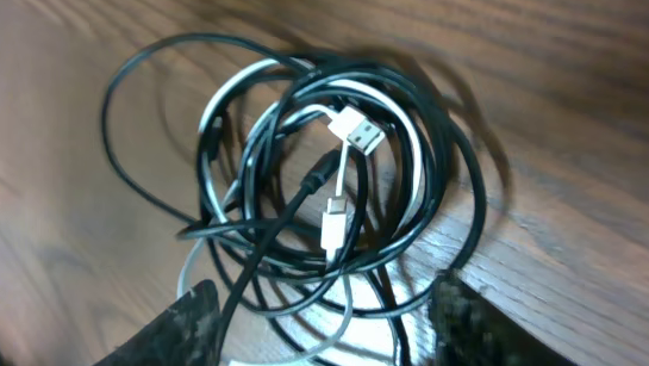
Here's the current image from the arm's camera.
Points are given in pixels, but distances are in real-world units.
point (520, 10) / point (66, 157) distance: 36.3 centimeters
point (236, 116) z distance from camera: 23.2 centimeters
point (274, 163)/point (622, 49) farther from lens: Point (274, 163)
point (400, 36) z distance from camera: 17.8 centimeters
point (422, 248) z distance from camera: 17.9 centimeters
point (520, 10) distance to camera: 15.3 centimeters
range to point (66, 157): 33.7 centimeters
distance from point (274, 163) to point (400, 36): 9.5 centimeters
